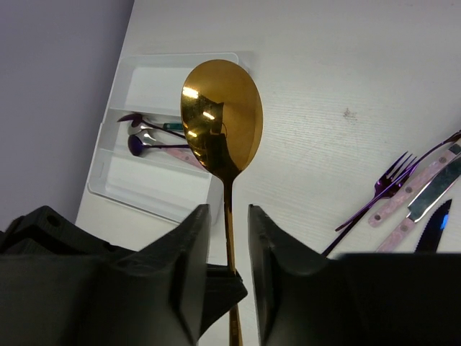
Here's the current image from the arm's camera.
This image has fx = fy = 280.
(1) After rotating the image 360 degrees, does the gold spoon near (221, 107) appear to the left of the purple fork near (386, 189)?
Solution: yes
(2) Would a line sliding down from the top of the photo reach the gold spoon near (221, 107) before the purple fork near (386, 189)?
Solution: yes
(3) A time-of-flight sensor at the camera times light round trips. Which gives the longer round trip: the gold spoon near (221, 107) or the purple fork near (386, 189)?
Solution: the purple fork
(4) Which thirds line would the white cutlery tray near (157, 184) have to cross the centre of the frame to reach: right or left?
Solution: right
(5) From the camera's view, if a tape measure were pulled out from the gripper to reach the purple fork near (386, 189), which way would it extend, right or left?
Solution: right
